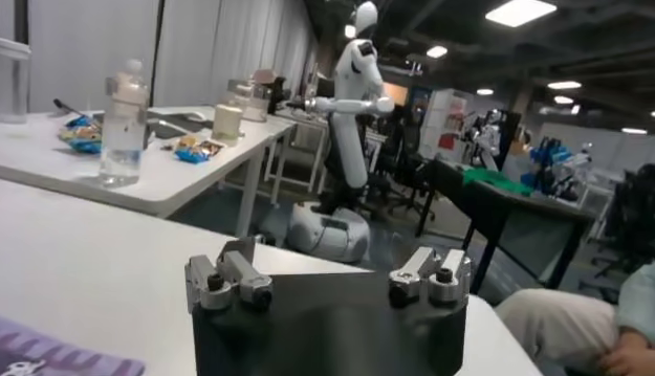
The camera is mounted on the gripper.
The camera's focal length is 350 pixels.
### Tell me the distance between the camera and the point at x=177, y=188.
0.72 m

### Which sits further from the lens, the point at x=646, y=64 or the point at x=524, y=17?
The point at x=646, y=64

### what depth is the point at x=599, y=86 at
6.46 m

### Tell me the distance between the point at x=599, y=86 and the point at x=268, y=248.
8.15 m

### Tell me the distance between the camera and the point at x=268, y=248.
0.56 m

